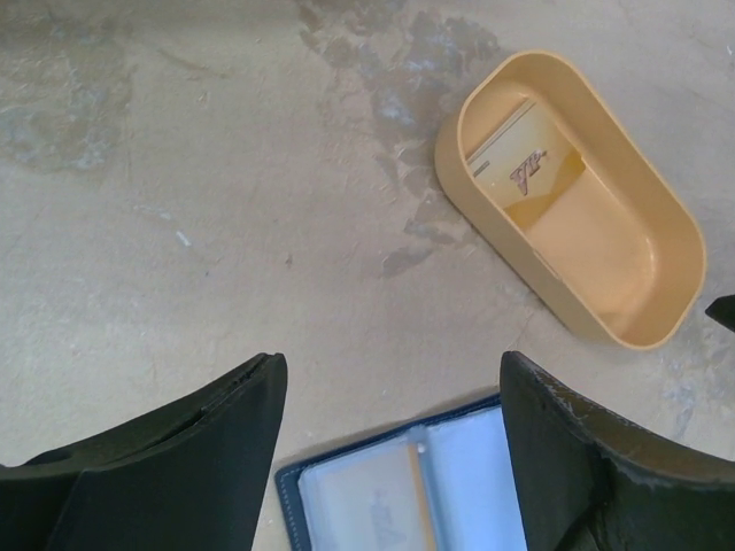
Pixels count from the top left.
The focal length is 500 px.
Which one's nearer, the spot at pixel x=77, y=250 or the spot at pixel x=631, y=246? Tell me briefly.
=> Should be the spot at pixel x=77, y=250.
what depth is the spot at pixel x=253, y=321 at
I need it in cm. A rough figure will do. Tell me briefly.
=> About 26cm from the camera.
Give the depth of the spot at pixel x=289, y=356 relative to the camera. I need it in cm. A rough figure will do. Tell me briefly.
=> The spot at pixel x=289, y=356 sits about 27cm away.
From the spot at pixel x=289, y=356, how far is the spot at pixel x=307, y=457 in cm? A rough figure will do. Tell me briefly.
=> Just about 5cm.
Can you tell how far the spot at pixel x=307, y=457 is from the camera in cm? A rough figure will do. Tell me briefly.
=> 27cm or so.
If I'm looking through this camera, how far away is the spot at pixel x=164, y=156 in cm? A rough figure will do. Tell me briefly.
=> It's about 26cm away.
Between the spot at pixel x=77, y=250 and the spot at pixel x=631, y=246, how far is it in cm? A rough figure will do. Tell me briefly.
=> Around 33cm, point to point.
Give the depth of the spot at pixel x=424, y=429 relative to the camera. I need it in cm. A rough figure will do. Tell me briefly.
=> Roughly 27cm from the viewpoint.
